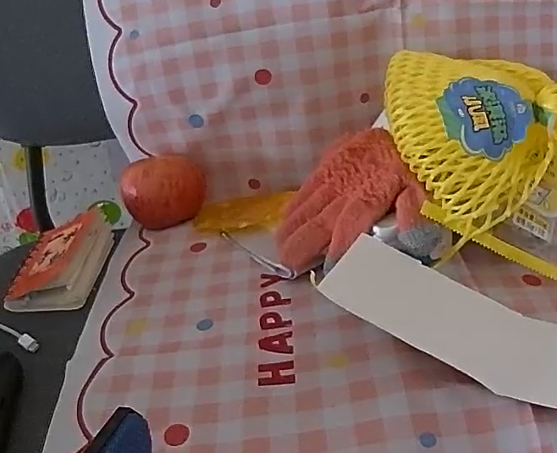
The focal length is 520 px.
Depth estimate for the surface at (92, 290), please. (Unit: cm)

About 41.4cm

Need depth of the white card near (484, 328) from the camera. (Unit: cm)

About 30.1cm

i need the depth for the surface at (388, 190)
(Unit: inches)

About 14.1in

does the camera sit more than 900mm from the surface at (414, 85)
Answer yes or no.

No

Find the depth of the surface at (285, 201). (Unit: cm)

About 48.1cm

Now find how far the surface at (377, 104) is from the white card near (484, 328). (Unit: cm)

About 25.7cm

